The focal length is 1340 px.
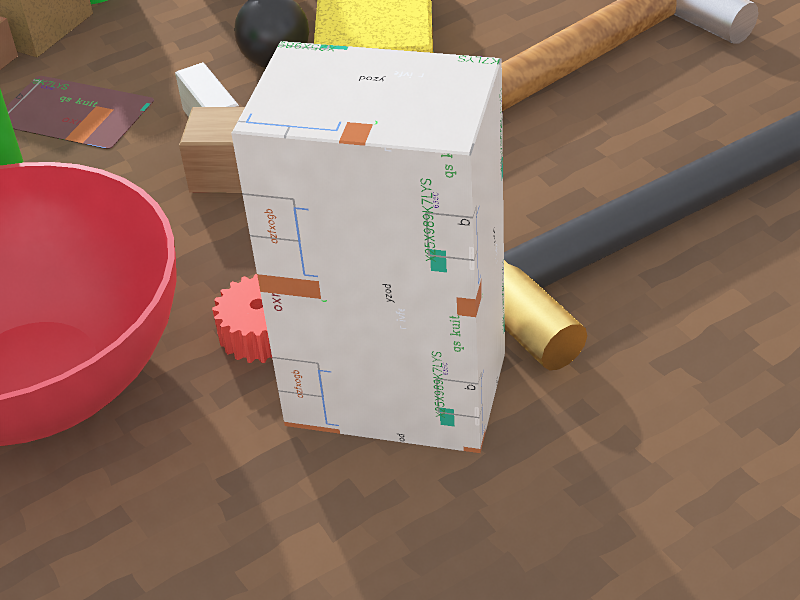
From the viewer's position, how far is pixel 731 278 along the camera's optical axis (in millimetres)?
675

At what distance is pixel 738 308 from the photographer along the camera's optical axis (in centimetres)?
66.0

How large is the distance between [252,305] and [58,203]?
0.115 m

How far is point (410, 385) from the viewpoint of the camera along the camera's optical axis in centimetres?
58.1

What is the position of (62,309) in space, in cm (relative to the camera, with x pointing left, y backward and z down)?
(17.2, -68.1, 0.5)

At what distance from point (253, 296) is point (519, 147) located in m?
0.195

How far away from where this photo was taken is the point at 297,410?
0.611 metres

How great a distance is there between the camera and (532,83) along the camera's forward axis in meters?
0.784

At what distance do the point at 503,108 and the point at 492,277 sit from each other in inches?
8.98

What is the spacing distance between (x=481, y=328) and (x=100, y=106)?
362 millimetres

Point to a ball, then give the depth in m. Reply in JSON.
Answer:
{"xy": [268, 28], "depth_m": 0.806}

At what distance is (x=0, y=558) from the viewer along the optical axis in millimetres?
577

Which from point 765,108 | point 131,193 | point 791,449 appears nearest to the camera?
point 791,449

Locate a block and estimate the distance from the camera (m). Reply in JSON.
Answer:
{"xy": [211, 150], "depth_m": 0.729}

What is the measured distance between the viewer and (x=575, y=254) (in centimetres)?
66.7

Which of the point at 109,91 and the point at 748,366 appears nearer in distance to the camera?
the point at 748,366

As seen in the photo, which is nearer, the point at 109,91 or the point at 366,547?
the point at 366,547

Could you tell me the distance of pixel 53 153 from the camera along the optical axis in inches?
31.05

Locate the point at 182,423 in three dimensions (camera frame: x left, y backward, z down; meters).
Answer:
(0.102, -0.627, 0.058)
